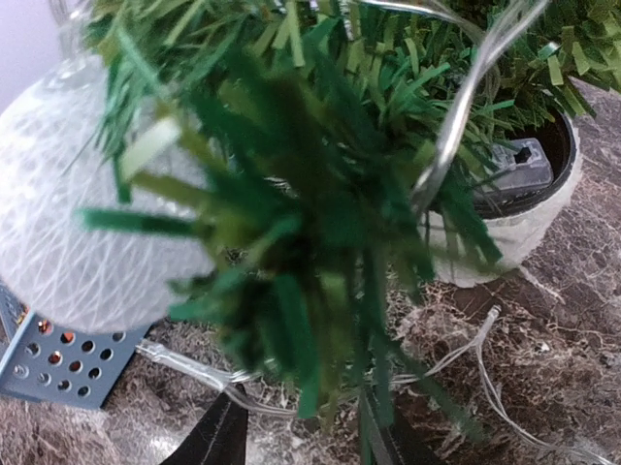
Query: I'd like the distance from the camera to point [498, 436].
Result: Roughly 108 mm.
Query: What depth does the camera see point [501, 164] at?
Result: Roughly 90 mm.
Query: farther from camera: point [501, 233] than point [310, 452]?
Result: No.
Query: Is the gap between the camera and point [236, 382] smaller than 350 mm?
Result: Yes.
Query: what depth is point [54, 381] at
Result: Roughly 135 mm.
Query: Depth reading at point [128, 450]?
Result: Roughly 150 mm.
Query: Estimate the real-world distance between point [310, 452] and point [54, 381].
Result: Roughly 141 mm.
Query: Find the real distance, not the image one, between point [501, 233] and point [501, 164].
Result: Roughly 24 mm.
